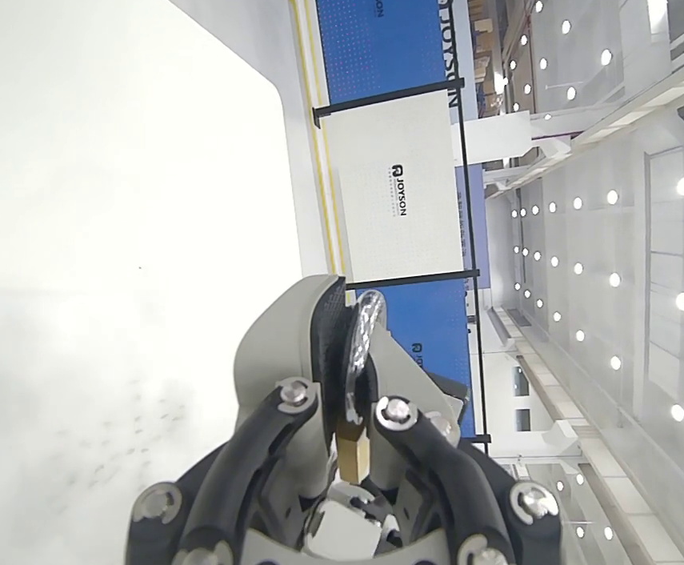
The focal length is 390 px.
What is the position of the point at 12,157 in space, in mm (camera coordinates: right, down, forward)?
(-199, -76, 232)

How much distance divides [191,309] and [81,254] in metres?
0.13

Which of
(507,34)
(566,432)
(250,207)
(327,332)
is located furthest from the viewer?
(507,34)

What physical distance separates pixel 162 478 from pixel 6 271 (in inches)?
8.09

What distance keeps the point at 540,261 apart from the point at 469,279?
5031 millimetres

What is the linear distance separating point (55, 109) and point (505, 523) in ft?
1.12

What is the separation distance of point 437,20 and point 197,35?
2.76 meters

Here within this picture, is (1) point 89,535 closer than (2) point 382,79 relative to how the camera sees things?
Yes

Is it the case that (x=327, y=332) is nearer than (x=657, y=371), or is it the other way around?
(x=327, y=332)

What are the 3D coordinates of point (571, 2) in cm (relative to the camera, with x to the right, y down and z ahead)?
(330.7, -406.2, 544.1)

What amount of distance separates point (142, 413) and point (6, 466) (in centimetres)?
10.5

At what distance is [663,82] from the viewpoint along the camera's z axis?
3.77 m

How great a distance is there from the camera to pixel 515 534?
6.5 cm

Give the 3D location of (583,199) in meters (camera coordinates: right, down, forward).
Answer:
(3.959, -1.365, 6.146)

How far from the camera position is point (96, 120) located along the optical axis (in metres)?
0.29

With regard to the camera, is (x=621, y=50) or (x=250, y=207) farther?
(x=621, y=50)

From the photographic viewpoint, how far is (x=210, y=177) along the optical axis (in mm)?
440

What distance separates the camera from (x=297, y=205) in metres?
2.49

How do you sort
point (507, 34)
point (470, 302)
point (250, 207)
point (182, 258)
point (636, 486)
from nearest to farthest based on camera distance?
1. point (182, 258)
2. point (250, 207)
3. point (470, 302)
4. point (636, 486)
5. point (507, 34)

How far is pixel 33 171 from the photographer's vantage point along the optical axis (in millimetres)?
244

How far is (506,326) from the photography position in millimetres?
7093

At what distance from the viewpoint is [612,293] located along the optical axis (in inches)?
218.71

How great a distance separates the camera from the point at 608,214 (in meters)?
5.59
